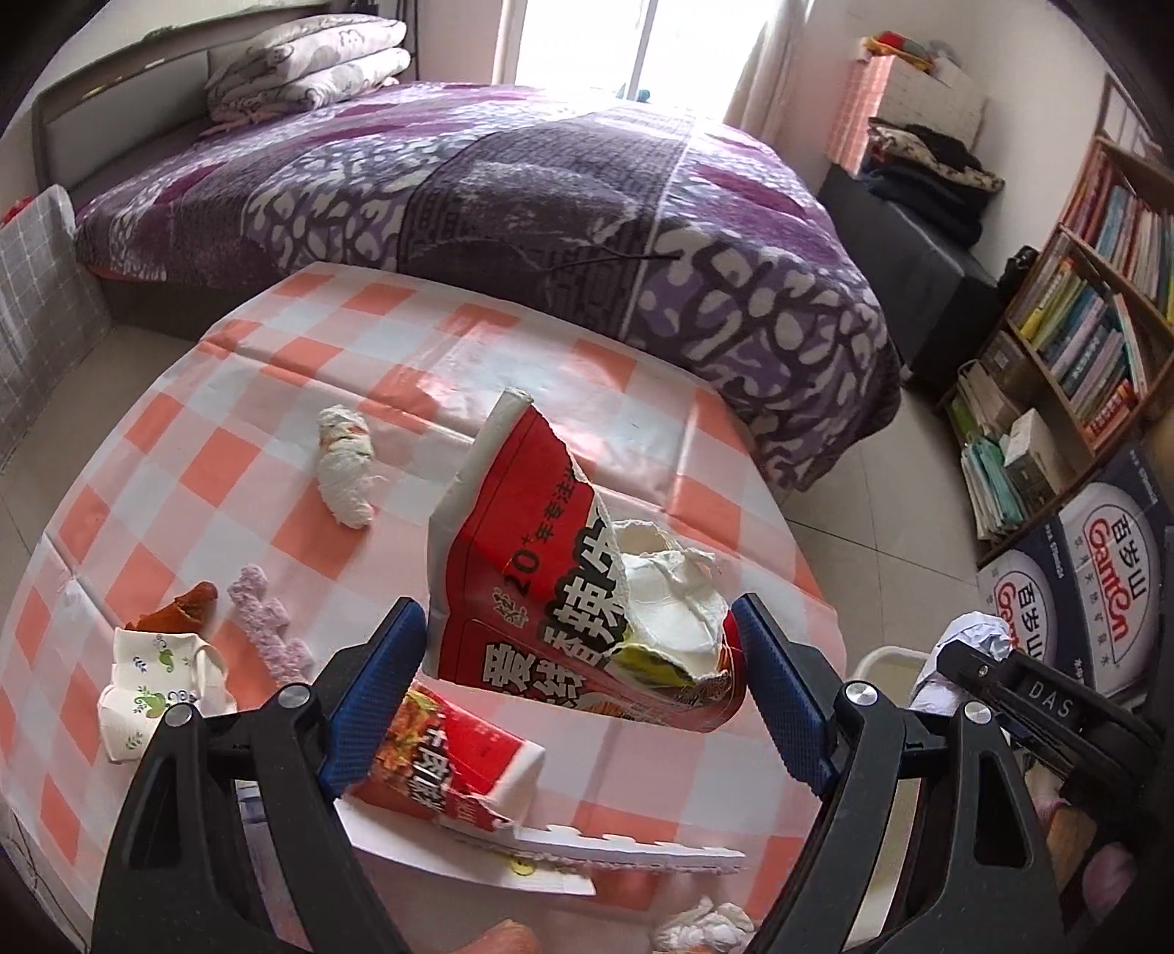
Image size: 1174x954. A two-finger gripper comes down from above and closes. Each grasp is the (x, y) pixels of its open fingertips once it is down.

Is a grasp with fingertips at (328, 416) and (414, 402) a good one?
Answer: No

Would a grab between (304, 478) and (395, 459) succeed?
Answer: Yes

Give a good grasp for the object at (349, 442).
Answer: [[307, 477], [392, 462]]

